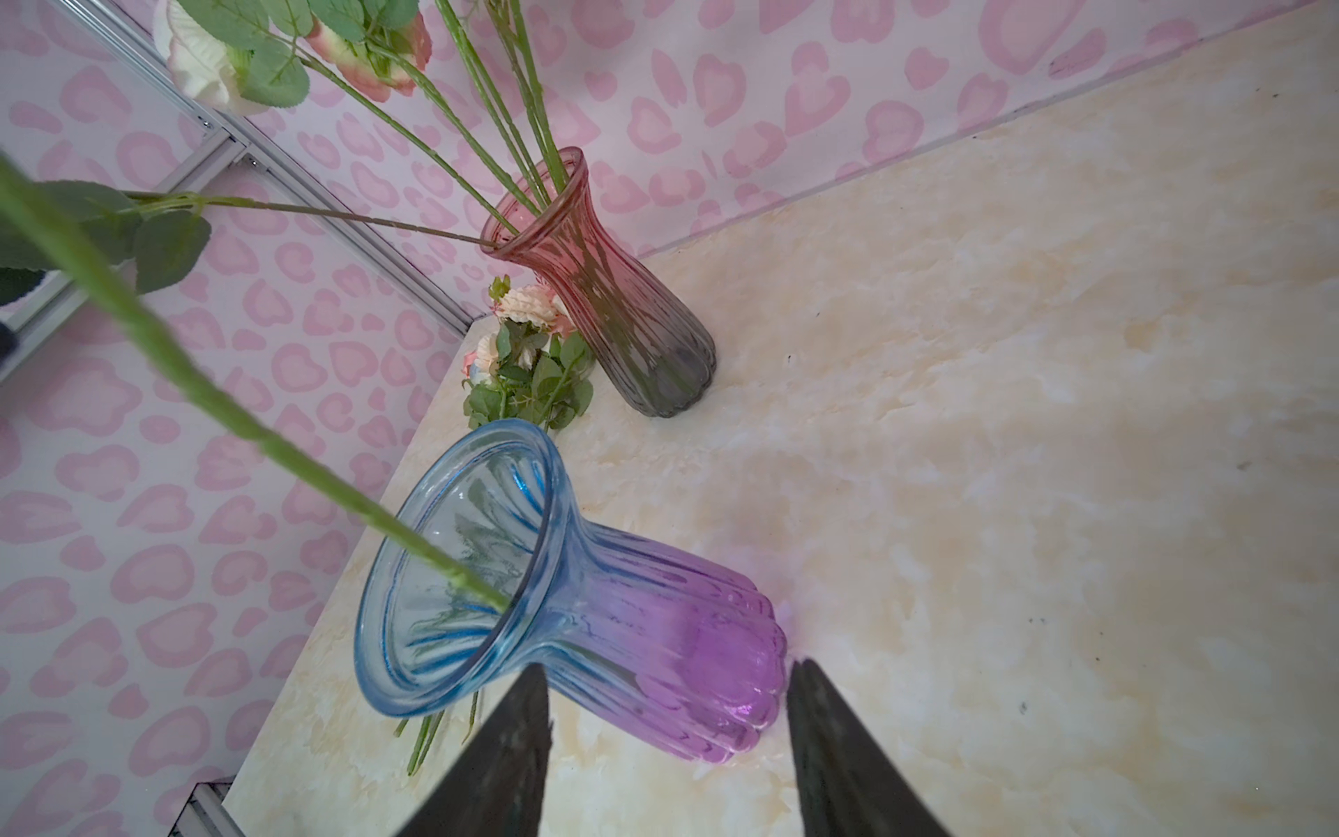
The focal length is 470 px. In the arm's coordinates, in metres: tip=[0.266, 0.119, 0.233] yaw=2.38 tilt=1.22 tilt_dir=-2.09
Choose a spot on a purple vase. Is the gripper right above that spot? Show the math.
Purple vase: pixel (653, 635)
Spot straight below the gripper: (895, 766)
Error right in the picture ~ -0.064 m
Error up in the picture ~ 0.041 m
Picture right, in the arm's axes = (cos(yaw), sin(yaw)) = (cos(2.38), sin(2.38)) = (-0.724, 0.690)
Picture up, in the arm's axes = (-sin(yaw), cos(yaw)) = (-0.690, -0.724)
Move = error right * picture right + error up * picture up = -0.064 * (-0.724, 0.690) + 0.041 * (-0.690, -0.724) = (0.018, -0.074) m
Target = tip + move = (0.266, 0.119) + (0.018, -0.074) = (0.284, 0.045) m
Distance to move = sqrt(0.018**2 + (-0.074)**2) = 0.076 m
Lined up (within 0.02 m)? 0.076 >= 0.02, so no
